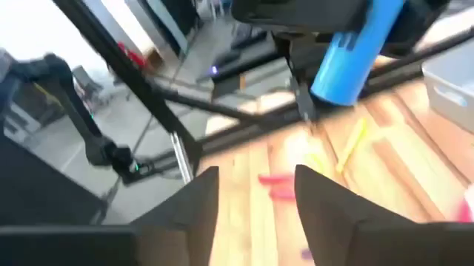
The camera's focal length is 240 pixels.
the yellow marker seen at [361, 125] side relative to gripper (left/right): right
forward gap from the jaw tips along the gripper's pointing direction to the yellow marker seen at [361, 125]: 36.2 centimeters
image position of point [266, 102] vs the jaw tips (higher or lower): higher
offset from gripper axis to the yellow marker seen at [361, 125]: right: 24.3 centimeters, down: 9.7 centimeters
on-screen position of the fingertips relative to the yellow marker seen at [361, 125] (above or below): below
